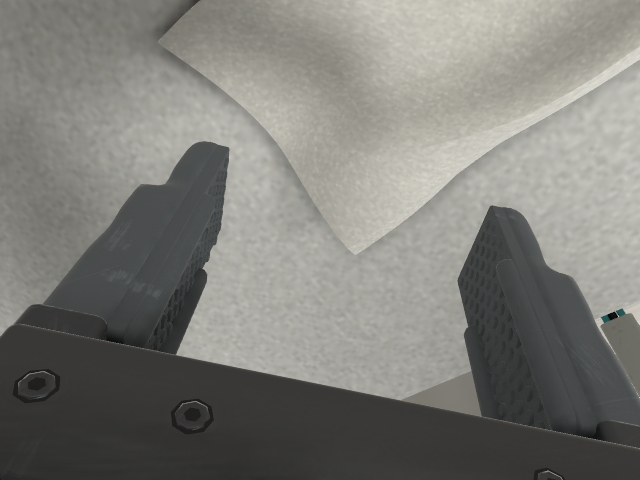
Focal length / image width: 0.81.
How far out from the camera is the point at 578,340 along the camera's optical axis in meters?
0.102

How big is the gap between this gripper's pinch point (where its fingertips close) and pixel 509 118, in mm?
94

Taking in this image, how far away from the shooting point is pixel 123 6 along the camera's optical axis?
23.0 cm

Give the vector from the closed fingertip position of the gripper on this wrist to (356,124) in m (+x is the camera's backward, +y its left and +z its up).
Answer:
(-0.075, -0.007, 0.044)

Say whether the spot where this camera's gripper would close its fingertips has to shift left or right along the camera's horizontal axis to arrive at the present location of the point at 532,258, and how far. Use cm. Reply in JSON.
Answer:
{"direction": "right", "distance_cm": 4.2}

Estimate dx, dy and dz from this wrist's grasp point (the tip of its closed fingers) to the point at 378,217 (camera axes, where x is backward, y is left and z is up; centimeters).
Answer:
(-8.1, -1.7, 0.3)

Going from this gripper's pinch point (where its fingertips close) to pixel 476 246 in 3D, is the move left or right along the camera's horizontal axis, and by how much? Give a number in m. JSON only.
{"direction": "right", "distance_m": 0.036}

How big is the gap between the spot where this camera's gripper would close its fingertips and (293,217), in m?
0.124

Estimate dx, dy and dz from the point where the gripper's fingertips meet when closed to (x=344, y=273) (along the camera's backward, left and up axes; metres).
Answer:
(-0.136, -0.005, -0.025)

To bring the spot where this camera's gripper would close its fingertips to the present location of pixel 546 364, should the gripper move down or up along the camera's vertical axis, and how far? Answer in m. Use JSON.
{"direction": "down", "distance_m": 0.030}

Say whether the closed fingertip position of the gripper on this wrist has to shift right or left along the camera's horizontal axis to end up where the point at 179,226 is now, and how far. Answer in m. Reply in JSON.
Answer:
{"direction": "left", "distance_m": 0.038}

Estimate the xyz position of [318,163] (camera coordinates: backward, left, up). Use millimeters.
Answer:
(-239, 1, 35)

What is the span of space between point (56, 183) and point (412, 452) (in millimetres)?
272

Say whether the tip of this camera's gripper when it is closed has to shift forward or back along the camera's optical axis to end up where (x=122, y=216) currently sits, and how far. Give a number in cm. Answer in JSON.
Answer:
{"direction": "back", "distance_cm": 4.7}

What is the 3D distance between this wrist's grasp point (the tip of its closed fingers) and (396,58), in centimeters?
10.0

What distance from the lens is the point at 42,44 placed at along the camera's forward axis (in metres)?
0.243

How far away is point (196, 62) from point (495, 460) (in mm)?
212

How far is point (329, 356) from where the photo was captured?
0.322 m

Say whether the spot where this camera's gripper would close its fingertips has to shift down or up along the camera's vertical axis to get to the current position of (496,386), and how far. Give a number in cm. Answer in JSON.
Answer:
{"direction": "down", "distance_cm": 4.0}

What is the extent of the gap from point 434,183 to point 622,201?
0.097 meters
